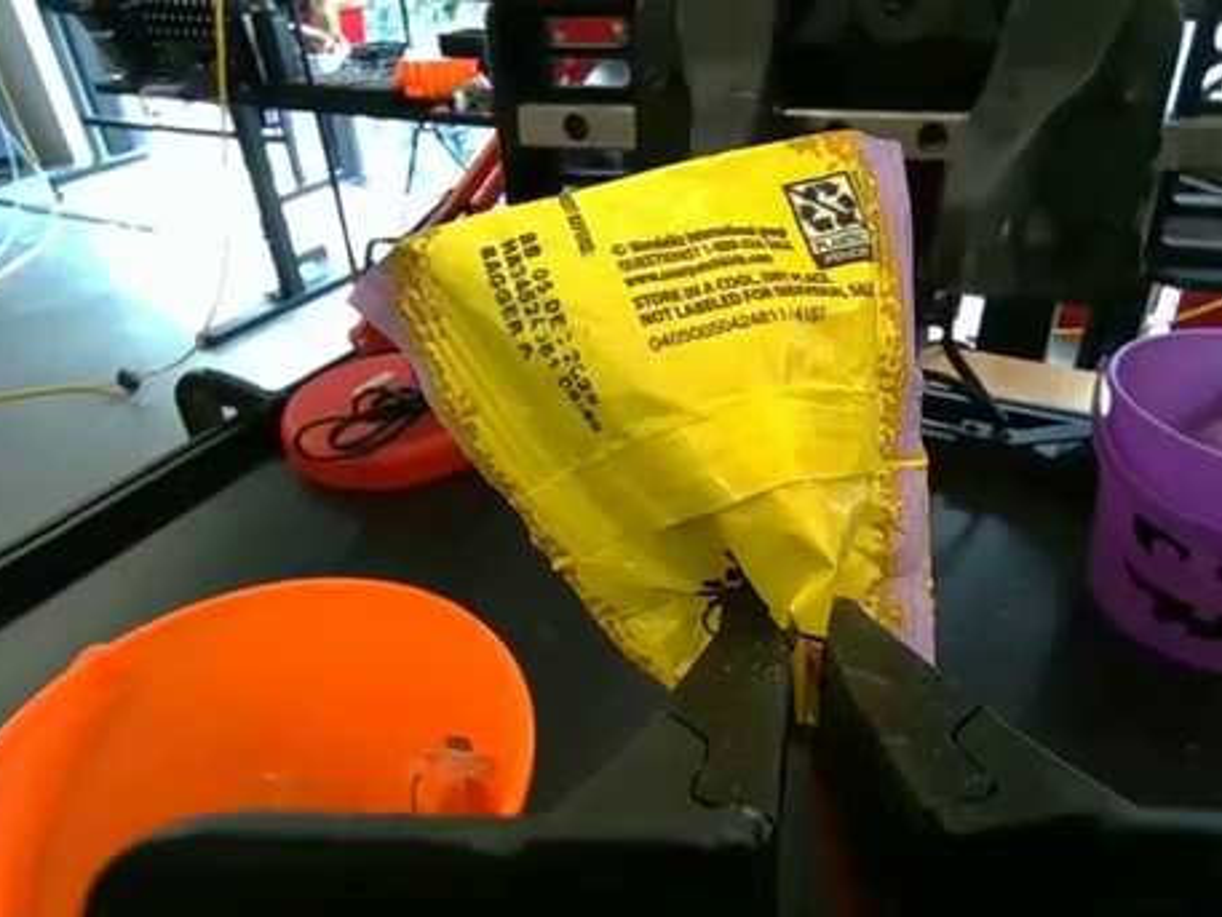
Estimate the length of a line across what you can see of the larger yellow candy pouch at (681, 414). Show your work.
Physical size ≈ 6.0 cm
Opposite edges: (458, 435), (918, 392)
Size in pixels = √((918 − 458)² + (435 − 392)²) = 462 px
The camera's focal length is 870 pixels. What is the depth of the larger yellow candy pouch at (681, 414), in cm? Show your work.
Depth = focal length × physical size / size in pixels = 870 × 6.0 / 462 = 11.3 cm
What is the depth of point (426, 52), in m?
2.185
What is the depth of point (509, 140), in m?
0.201
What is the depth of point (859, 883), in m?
0.067
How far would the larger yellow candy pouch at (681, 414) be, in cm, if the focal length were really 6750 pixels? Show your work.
Depth = focal length × physical size / size in pixels = 6750 × 6.0 / 462 = 87.7 cm
